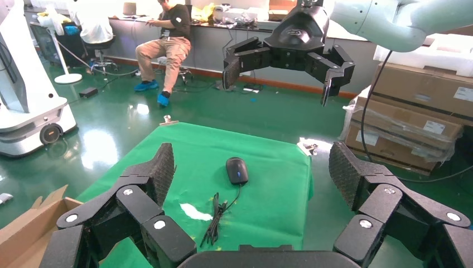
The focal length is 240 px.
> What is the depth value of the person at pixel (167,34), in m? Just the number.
2.829
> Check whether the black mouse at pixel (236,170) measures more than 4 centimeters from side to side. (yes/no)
yes
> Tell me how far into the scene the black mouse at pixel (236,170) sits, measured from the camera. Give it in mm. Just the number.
709
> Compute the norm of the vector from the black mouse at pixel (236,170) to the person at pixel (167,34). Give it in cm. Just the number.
261.7
